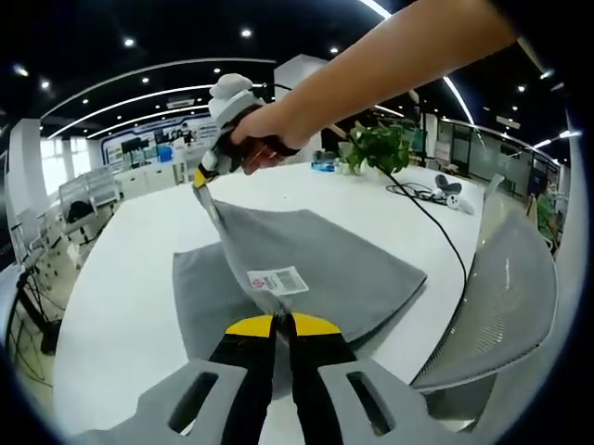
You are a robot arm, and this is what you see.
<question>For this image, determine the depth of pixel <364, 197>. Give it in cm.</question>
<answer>71.3 centimeters</answer>
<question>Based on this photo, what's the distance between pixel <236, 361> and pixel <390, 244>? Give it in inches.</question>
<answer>16.8 inches</answer>
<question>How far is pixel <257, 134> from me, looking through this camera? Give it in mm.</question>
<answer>255 millimeters</answer>
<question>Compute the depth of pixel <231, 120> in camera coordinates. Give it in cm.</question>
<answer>25.9 centimeters</answer>
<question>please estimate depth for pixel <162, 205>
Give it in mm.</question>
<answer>693 millimeters</answer>
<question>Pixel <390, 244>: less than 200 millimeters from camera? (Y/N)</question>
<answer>N</answer>
